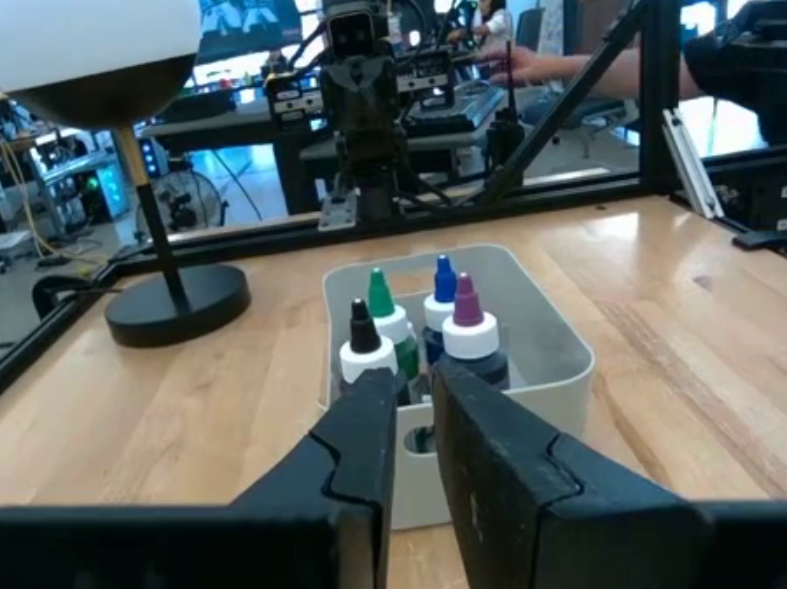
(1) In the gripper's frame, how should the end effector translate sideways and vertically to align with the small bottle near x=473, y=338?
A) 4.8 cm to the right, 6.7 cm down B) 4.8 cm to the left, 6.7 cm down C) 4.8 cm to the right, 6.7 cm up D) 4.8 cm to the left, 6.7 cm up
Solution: A) 4.8 cm to the right, 6.7 cm down
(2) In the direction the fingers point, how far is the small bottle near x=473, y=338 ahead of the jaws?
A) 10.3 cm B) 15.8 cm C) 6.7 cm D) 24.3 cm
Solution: B) 15.8 cm
